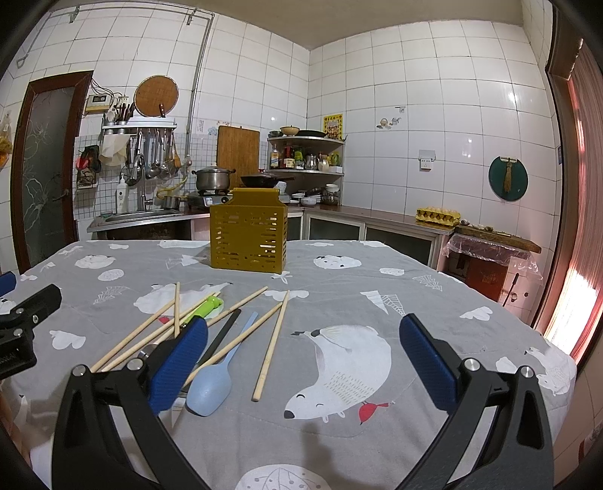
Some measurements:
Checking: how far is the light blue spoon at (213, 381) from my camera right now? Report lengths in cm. ~16.9 cm
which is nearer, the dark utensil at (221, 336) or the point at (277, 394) the point at (277, 394)
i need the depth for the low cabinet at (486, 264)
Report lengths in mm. ~1082 mm
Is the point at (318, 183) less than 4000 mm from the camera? yes
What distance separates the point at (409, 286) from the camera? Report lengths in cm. ~41.4 cm
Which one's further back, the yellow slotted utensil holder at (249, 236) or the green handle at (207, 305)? the yellow slotted utensil holder
